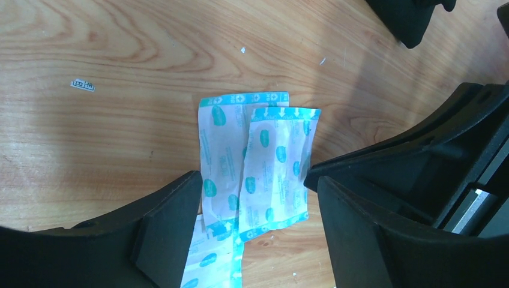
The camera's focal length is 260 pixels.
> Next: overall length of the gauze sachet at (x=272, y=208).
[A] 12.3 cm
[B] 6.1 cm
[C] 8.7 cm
C
